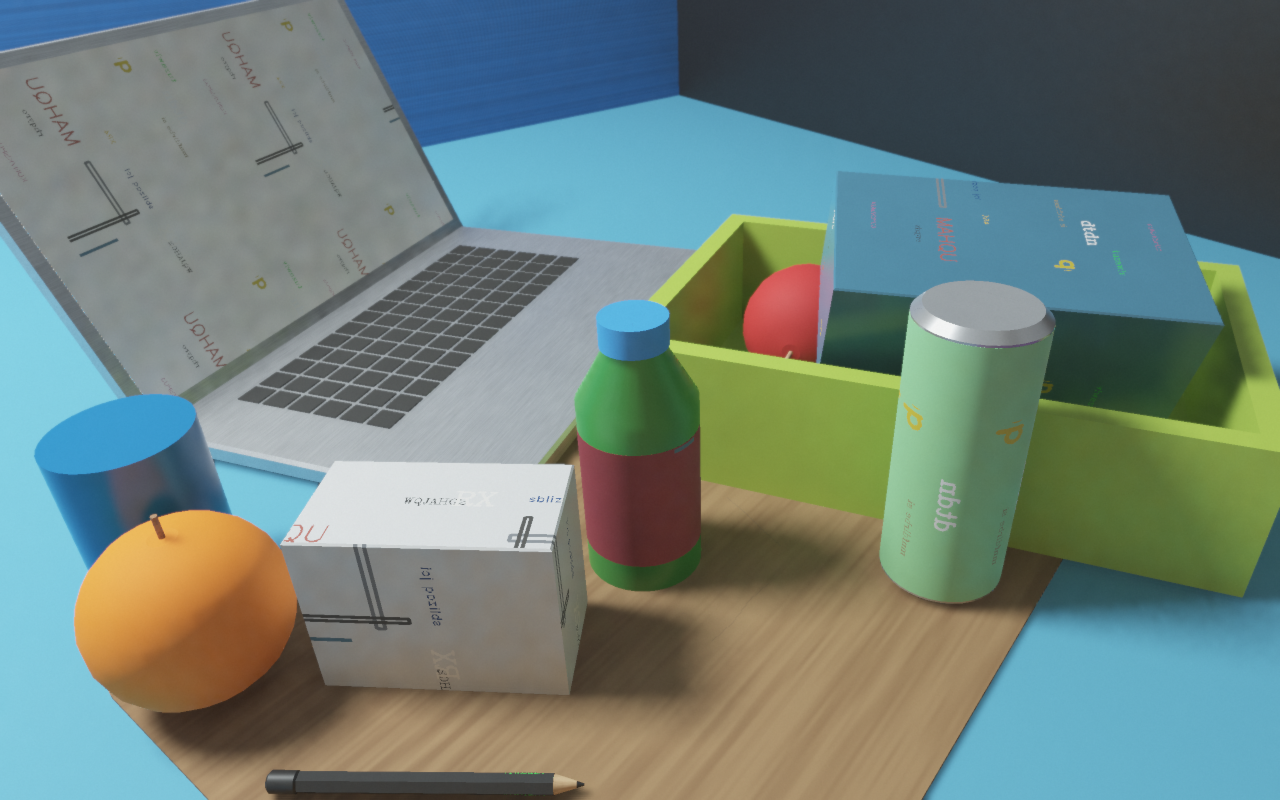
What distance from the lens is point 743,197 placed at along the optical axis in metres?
0.88

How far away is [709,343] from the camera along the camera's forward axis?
578 mm

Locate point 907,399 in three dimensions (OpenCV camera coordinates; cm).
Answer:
(10.7, 0.0, 35.9)

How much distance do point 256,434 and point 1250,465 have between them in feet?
1.61

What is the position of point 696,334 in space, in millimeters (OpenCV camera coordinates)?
(35, -40, 550)

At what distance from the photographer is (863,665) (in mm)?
366

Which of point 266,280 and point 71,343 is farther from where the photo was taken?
point 71,343

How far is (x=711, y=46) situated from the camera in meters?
1.17

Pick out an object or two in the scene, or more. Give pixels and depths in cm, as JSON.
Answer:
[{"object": "laptop", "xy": [290, 247], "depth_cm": 63.5}, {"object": "bottle", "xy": [639, 452], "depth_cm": 36.9}]

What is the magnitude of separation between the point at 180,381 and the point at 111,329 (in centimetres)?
4.8

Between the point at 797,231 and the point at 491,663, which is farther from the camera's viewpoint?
the point at 797,231

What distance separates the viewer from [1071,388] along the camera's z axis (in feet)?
1.40

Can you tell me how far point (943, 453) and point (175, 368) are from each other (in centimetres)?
44.6

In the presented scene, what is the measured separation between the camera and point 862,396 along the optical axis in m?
0.41

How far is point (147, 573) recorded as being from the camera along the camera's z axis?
32.7 centimetres

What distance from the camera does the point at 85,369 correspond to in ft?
2.05

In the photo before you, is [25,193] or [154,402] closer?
[154,402]

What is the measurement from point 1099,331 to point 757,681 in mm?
217
